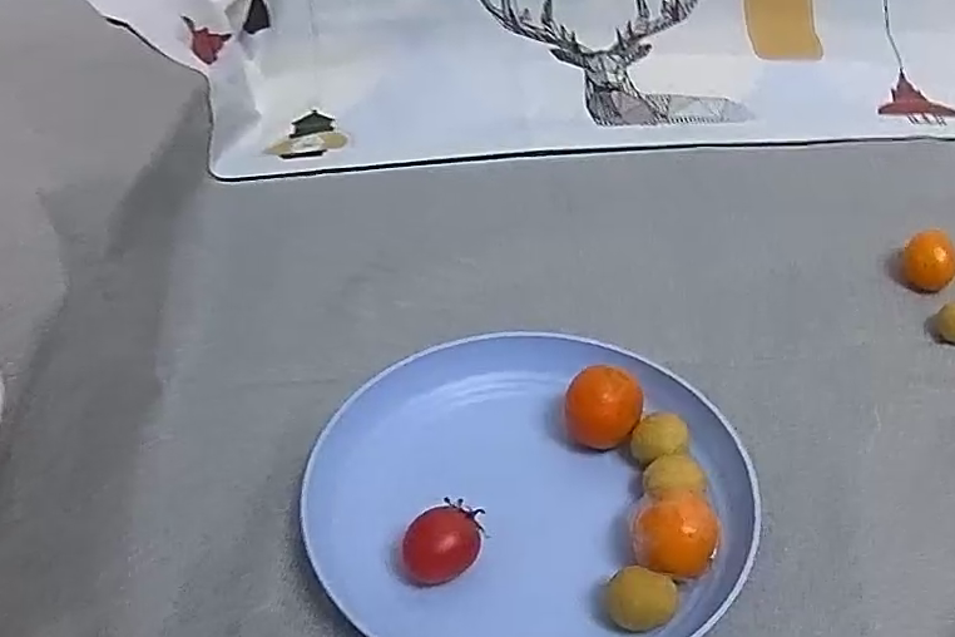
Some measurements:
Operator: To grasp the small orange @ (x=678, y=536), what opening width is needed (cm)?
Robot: Approximately 3.6 cm.
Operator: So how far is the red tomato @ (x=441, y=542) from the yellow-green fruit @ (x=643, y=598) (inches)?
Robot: They're about 3.3 in apart.
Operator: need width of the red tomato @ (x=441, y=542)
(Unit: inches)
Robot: Around 1.2 in across.
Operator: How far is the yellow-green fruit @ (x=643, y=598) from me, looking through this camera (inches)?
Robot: Roughly 14.1 in.
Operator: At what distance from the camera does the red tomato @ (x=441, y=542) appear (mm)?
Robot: That's 376 mm.
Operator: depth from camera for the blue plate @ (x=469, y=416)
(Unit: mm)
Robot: Around 444 mm.
